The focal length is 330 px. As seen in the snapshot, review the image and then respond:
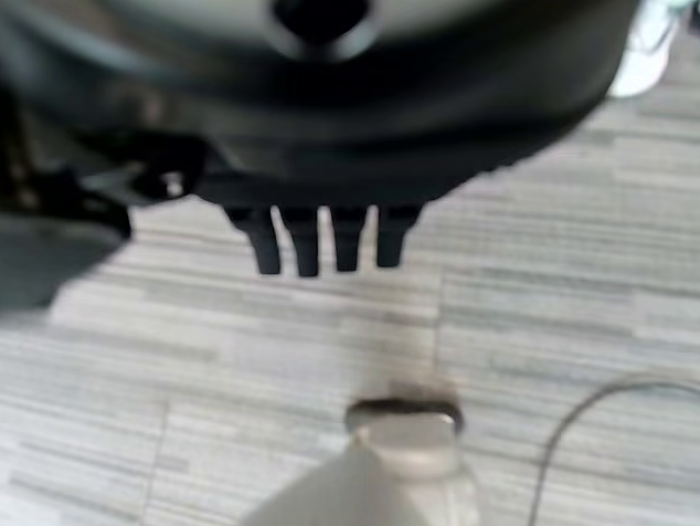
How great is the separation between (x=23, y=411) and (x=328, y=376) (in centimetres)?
65.0

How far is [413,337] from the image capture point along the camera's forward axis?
578 mm

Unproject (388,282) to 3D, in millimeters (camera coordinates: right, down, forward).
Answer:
(68, 35, 600)

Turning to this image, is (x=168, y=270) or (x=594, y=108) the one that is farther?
(x=168, y=270)

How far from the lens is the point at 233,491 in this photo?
580 millimetres

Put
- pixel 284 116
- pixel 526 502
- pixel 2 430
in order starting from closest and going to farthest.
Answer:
pixel 284 116 < pixel 526 502 < pixel 2 430

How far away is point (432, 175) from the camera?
0.071 m

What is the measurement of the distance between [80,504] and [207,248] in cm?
54.8

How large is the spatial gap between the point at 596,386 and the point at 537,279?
19.1cm

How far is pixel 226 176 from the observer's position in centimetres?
8.0

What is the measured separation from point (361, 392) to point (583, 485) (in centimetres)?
37.3

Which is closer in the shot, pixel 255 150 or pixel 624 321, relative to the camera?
pixel 255 150

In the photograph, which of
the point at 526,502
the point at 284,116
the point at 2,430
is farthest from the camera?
the point at 2,430

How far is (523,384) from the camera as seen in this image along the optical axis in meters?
0.543

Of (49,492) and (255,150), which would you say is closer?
(255,150)

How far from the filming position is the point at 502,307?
566 mm

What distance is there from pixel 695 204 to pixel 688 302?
16.2 cm

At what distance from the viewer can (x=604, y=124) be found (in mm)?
596

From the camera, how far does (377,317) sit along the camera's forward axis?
59.3 cm

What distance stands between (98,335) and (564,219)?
91.0 centimetres

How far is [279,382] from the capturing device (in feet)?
1.965

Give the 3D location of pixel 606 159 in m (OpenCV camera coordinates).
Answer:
(0.442, -0.178, 0.586)

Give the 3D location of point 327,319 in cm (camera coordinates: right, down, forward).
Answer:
(-4.2, 10.5, 60.5)
